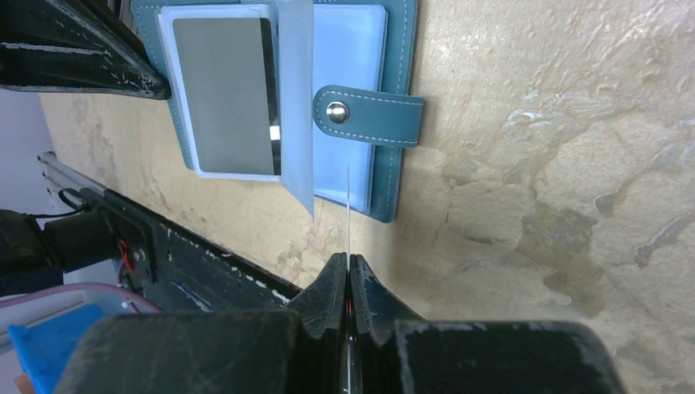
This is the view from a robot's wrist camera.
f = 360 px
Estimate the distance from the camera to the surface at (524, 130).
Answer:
roughly 5.3 inches
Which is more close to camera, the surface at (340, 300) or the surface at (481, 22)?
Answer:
the surface at (340, 300)
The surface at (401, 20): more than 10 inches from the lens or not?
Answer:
no
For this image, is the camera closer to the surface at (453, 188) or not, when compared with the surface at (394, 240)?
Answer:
yes
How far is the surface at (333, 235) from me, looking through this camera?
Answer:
roughly 8.5 inches
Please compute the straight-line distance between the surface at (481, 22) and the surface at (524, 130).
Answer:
roughly 1.7 inches
